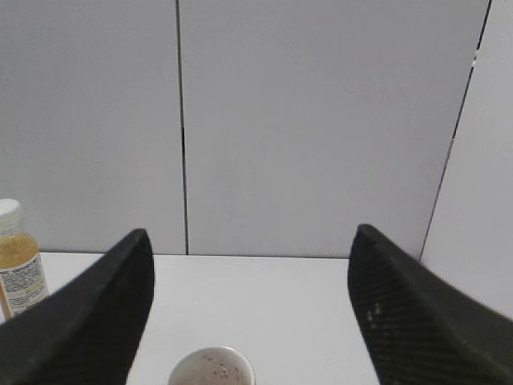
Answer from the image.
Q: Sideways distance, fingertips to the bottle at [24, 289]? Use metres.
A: left 0.258
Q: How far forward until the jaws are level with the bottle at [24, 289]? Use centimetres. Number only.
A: 26.6
